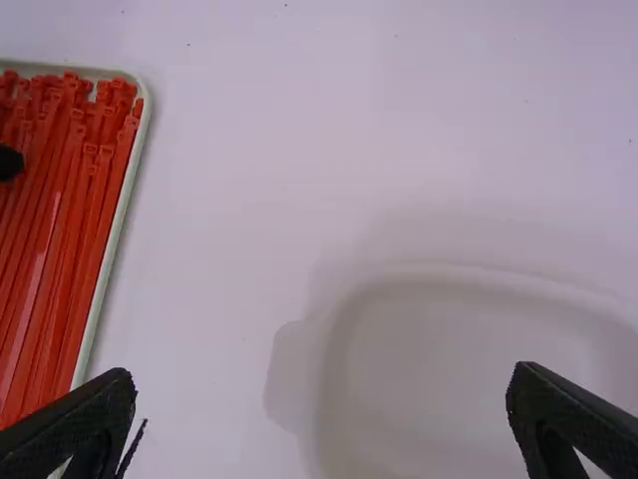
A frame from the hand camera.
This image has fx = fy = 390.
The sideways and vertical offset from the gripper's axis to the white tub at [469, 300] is 0.094 m to the right and 0.069 m down.
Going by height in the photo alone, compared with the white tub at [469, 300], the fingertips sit lower.
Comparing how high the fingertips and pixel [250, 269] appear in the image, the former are lower.
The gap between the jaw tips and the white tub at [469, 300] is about 0.182 m.
